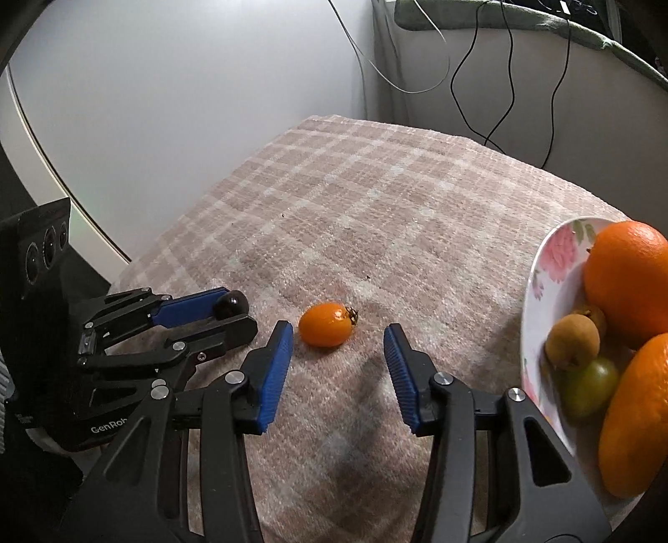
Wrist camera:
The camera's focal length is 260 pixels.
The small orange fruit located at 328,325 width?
28 mm

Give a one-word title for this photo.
Fruit

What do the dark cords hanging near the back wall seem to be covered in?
Black plastic or rubber

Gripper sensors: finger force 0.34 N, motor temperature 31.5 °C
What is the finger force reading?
0.34 N

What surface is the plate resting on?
It is resting on a surface covered with a checked, pinkish-beige cloth.

